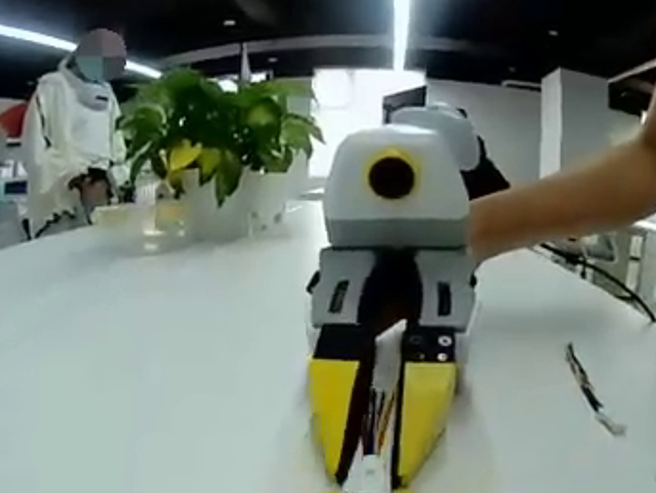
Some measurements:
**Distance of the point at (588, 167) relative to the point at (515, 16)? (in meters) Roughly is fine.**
4.14 m

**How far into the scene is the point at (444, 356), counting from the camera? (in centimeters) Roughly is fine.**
16 cm

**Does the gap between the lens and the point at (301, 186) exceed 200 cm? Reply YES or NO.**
YES

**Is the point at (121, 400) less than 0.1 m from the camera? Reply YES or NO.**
NO

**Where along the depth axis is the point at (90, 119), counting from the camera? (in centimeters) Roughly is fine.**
122 cm

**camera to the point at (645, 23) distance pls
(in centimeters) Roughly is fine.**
254 cm

